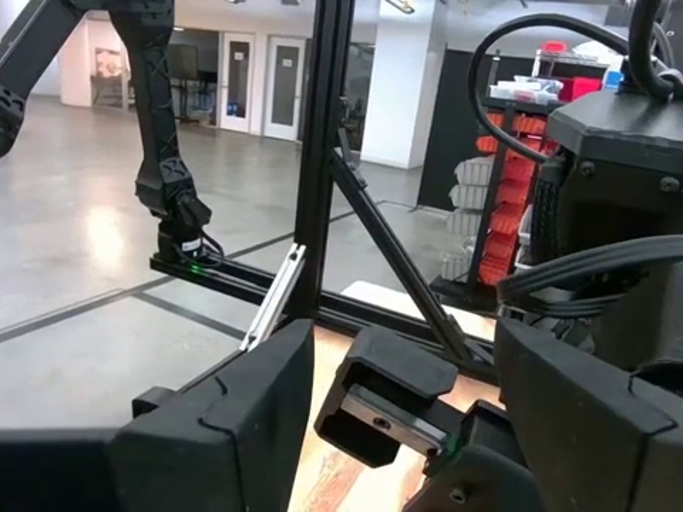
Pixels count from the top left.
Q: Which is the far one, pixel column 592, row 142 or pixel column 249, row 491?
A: pixel column 592, row 142
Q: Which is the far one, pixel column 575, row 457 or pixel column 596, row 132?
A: pixel column 596, row 132
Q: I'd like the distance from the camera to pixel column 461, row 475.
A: 158 millimeters
